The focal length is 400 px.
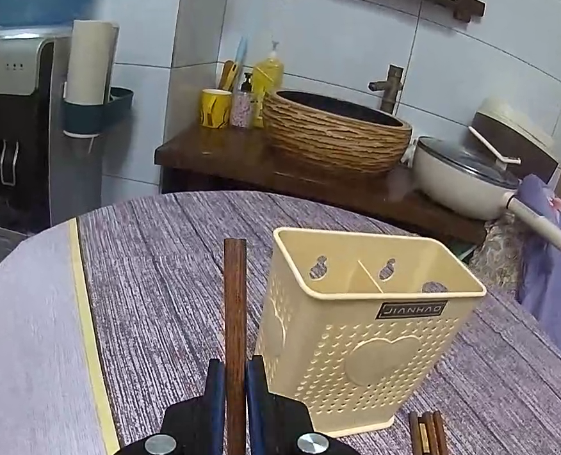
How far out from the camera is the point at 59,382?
0.266 meters

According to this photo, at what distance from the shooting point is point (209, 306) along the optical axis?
39.6 centimetres

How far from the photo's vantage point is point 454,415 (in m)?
0.332

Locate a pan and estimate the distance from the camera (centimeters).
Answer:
[464,176], 80.0 centimeters

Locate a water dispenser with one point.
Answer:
(9, 138)

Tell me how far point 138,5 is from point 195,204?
1.759 ft

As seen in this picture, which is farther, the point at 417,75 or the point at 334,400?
the point at 417,75

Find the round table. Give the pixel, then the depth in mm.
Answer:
(169, 274), 434 mm

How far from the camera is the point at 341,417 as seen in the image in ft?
0.905

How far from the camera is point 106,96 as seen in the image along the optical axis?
682mm

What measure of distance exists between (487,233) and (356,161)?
359 millimetres

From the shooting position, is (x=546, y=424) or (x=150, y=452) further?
(x=546, y=424)

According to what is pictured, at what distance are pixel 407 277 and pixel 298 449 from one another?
9.97 inches

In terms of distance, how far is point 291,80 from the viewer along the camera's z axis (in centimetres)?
118.6

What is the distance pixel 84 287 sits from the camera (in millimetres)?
374

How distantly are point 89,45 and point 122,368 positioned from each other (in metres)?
0.591

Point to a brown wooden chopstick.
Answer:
(235, 299)

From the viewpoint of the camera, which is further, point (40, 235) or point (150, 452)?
point (40, 235)

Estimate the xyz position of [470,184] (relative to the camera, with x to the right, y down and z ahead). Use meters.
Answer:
(0.423, -0.102, 0.799)

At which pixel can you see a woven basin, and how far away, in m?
[335,133], 0.826 m

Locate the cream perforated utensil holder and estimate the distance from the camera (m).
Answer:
(369, 343), 0.228 m

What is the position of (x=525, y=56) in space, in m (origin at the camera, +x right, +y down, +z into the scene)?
(0.836, -0.591, 1.047)

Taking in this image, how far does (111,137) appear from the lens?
0.903 meters
